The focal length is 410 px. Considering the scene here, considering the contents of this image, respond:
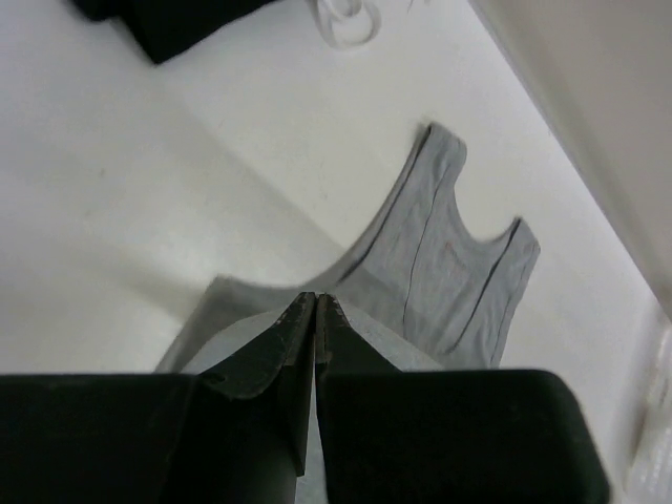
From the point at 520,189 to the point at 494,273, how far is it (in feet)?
0.33

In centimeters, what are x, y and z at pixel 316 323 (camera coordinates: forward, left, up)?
(11.3, 0.3, -1.8)

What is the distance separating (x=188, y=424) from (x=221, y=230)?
0.24m

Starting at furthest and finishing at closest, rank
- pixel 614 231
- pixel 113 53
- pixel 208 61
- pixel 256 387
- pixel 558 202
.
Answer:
pixel 614 231, pixel 558 202, pixel 208 61, pixel 113 53, pixel 256 387

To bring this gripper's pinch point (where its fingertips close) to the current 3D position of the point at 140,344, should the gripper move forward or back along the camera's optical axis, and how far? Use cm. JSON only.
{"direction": "forward", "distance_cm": 8.8}

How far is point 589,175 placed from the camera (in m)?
0.52

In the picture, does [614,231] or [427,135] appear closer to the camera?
[427,135]

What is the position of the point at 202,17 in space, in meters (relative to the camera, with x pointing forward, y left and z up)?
(0.236, 0.073, 0.140)

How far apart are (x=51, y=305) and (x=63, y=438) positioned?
0.22 metres

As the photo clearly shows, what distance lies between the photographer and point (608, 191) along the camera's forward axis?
20.99 inches

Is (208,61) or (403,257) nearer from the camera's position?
(208,61)

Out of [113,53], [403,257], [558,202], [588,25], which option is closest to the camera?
[113,53]

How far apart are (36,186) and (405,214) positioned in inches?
10.13

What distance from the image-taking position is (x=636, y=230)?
0.57m

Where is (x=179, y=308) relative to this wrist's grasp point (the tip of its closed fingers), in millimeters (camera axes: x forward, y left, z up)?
(99, 86, -14)

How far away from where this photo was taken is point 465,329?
0.39 meters

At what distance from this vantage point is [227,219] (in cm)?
26.5

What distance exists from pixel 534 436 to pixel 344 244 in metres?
0.29

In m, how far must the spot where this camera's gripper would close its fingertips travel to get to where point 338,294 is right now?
0.16

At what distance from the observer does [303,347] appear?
0.322 ft

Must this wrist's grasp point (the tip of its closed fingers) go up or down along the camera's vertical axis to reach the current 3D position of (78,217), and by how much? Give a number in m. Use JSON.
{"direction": "up", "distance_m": 0.038}

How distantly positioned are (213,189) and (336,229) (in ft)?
0.32

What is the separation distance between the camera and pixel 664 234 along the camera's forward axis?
0.55m

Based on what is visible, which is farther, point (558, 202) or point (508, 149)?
point (558, 202)

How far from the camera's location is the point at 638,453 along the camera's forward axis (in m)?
0.58

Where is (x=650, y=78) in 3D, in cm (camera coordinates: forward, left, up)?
(39.0, -31.0, 17.3)

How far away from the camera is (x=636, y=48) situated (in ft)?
1.23
